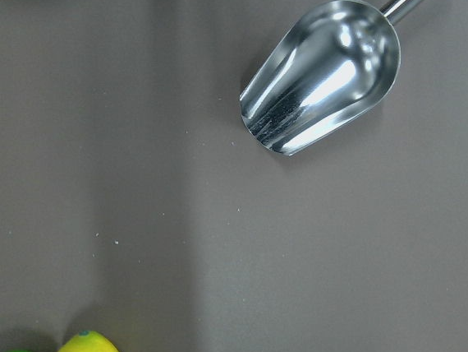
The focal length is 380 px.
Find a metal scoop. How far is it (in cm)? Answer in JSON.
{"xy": [324, 73], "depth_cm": 33.4}
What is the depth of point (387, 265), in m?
0.369
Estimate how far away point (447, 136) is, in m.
0.365
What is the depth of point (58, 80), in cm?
34.9
